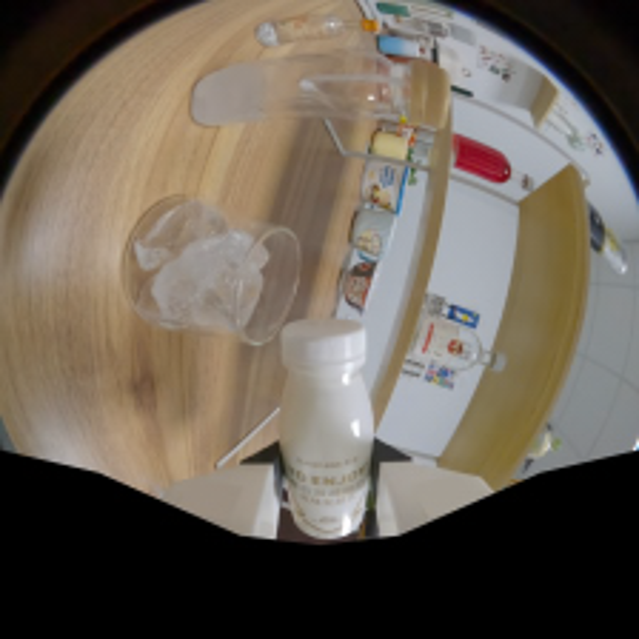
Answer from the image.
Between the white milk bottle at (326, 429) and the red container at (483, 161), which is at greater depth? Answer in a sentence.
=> Seen from the camera, of the white milk bottle at (326, 429) and the red container at (483, 161) the further one is the red container.
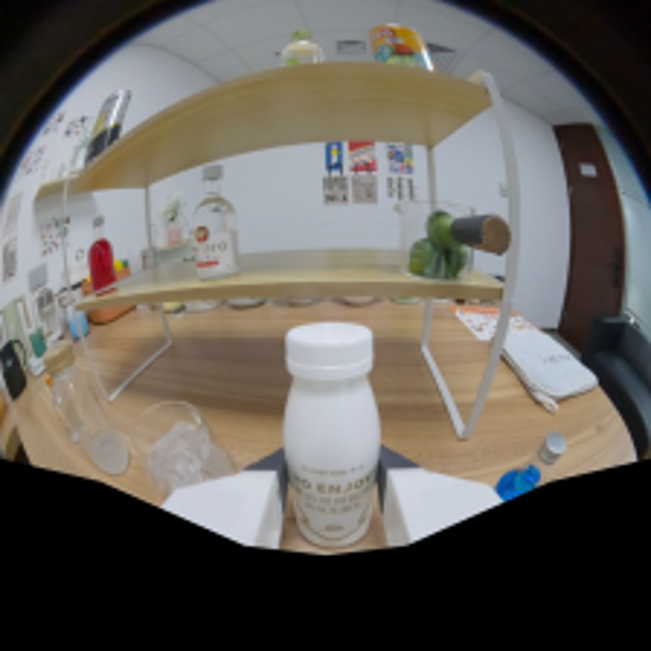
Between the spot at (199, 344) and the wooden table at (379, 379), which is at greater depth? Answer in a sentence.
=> Seen from the camera, of the spot at (199, 344) and the wooden table at (379, 379) the further one is the spot at (199, 344).
